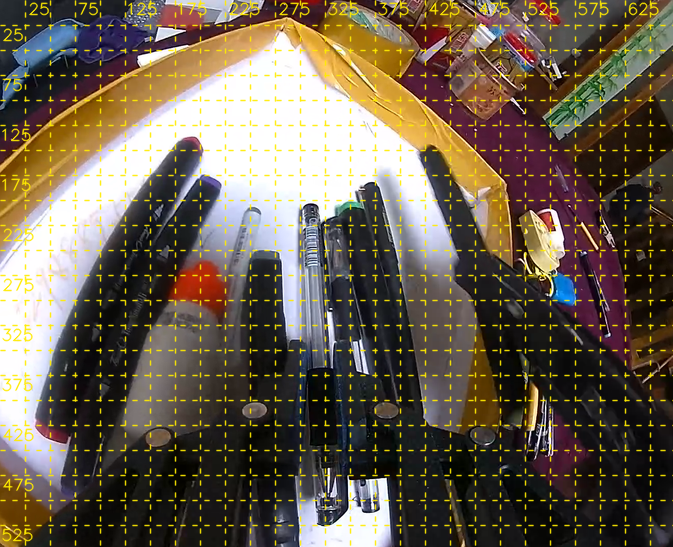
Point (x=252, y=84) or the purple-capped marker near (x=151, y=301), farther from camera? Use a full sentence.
Of point (x=252, y=84) and the purple-capped marker near (x=151, y=301), the more distant from the viewpoint is point (x=252, y=84).
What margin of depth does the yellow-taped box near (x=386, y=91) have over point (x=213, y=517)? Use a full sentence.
The depth of the yellow-taped box near (x=386, y=91) minus the depth of point (x=213, y=517) comes out to 17.1 centimeters.
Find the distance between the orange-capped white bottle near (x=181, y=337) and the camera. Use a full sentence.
In this image, the depth of the orange-capped white bottle near (x=181, y=337) is roughly 8.9 centimeters.
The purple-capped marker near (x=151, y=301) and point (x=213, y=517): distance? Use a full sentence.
The segment joining the purple-capped marker near (x=151, y=301) and point (x=213, y=517) has a length of 7.7 centimeters.
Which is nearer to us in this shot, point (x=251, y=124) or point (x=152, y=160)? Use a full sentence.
Weighing point (x=251, y=124) against point (x=152, y=160) for camera distance, the nearer is point (x=152, y=160).
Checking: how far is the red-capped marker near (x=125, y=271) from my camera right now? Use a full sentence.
Looking through the camera, the red-capped marker near (x=125, y=271) is about 9.5 centimeters away.
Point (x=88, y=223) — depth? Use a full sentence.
The z-distance from the camera to point (x=88, y=223) is 10.0 centimeters.
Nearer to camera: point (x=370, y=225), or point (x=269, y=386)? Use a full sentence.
Looking at point (x=370, y=225) and point (x=269, y=386), what sits nearer the lens is point (x=269, y=386).
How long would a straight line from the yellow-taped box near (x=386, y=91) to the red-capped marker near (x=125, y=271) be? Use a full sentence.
In the real scene, the yellow-taped box near (x=386, y=91) and the red-capped marker near (x=125, y=271) are separated by 21.5 centimeters, point to point.
